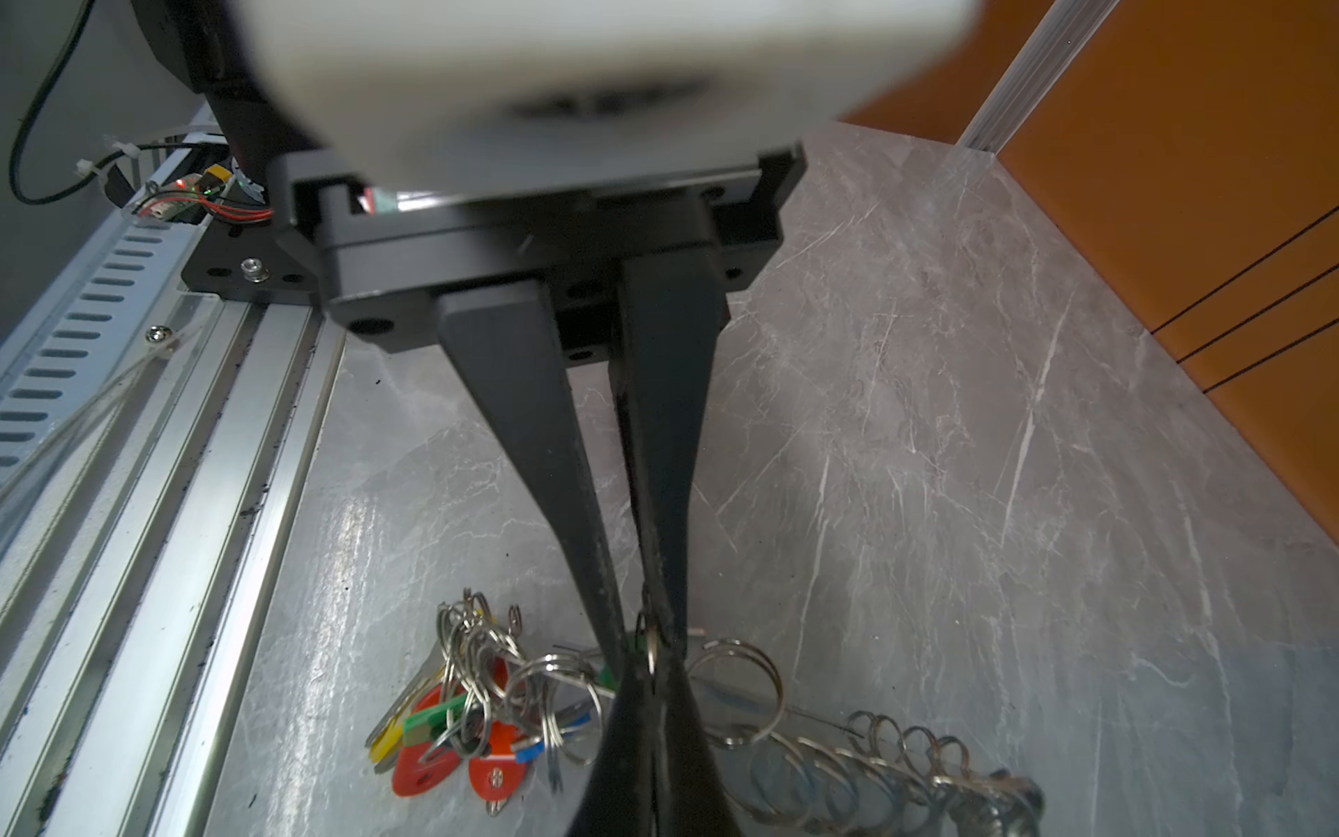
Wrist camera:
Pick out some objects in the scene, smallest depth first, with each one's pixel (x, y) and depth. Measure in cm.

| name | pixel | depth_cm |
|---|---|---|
| red key tag | [410, 778] | 16.2 |
| green key tag | [422, 727] | 16.2 |
| red key tag | [494, 778] | 16.4 |

